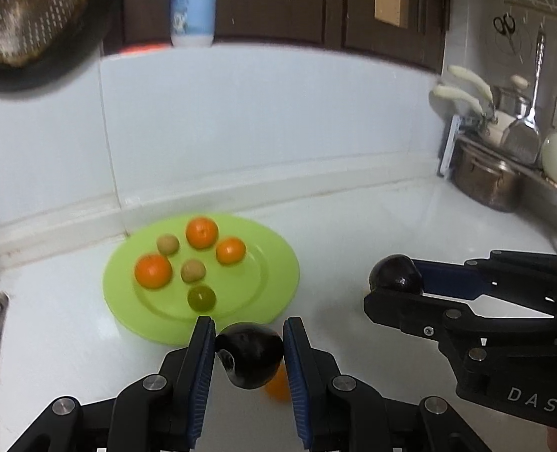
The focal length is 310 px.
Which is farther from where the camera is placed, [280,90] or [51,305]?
[280,90]

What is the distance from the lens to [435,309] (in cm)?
12.0

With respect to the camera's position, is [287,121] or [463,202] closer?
[287,121]

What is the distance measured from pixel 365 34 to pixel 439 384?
0.595 metres

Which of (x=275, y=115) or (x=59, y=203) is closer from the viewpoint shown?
(x=59, y=203)

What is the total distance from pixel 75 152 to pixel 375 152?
52.5 centimetres

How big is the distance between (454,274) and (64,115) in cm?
41.5

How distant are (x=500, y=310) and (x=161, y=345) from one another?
0.421 meters

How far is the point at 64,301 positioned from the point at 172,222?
18.0 centimetres

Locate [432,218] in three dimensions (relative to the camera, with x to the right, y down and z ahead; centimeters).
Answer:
(28.6, -1.7, 51.8)

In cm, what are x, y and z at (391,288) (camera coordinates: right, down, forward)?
(5.9, 3.1, 15.0)

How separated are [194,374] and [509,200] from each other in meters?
0.760

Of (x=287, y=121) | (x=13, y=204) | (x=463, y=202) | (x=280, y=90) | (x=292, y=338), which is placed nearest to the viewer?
(x=292, y=338)

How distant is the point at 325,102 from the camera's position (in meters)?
0.472

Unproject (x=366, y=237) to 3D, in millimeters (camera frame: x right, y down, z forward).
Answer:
(132, 15, 444)

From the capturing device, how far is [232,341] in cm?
11.1

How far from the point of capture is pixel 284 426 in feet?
0.671

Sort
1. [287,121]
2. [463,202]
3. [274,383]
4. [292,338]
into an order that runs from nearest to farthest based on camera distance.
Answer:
1. [292,338]
2. [274,383]
3. [287,121]
4. [463,202]

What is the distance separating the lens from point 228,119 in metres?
0.409

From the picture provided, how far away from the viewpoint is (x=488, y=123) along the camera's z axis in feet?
1.841

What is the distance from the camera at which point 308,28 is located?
45.7 centimetres

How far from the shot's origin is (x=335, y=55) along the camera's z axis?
436mm

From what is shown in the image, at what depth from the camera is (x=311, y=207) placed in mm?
502
